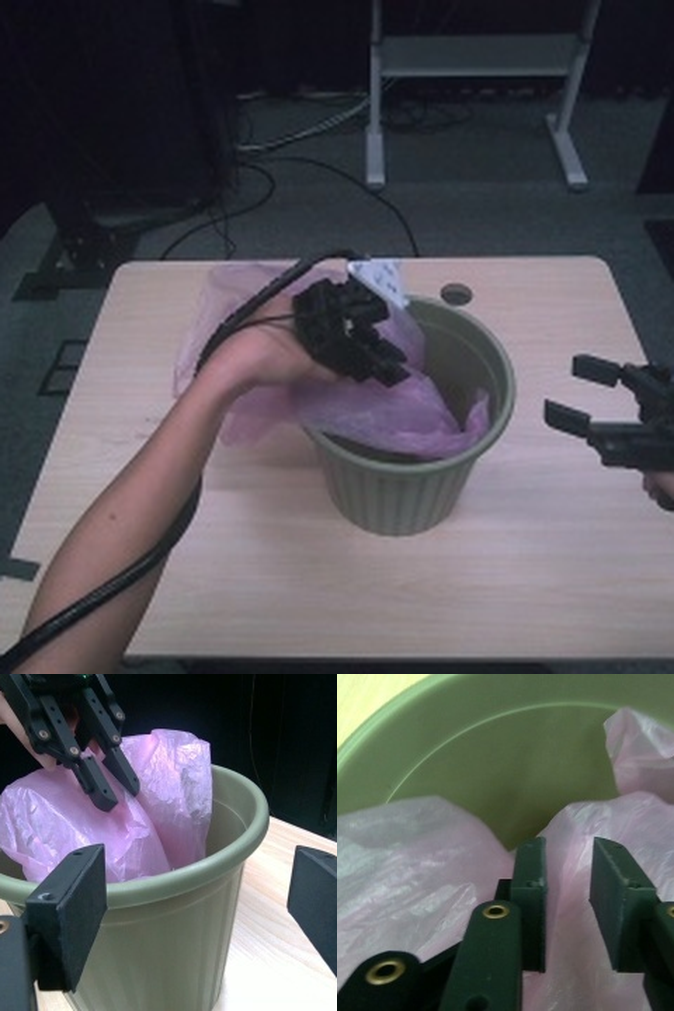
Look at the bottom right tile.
Distance between the spot at 603,757 and the spot at 436,795 please
Options: 0.054 metres | 0.029 metres | 0.103 metres | 0.015 metres
-> 0.103 metres
I need the actual distance from the spot at 469,754 to the spot at 542,781, not the on-screen one.
Options: 0.514 metres | 0.112 metres | 0.240 metres | 0.053 metres
-> 0.053 metres
the depth at the spot at 603,757?
Options: 0.184 metres | 0.043 metres | 0.070 metres | 0.114 metres
-> 0.184 metres
The spot at 370,691 — depth?
Options: 0.421 metres | 0.727 metres
-> 0.421 metres
whether the spot at 615,737 is farther from the viewer than the spot at 510,756
Options: No | Yes
-> No
please estimate depth for the spot at 436,795
Options: 0.477 metres | 0.177 metres | 0.291 metres | 0.108 metres
-> 0.177 metres
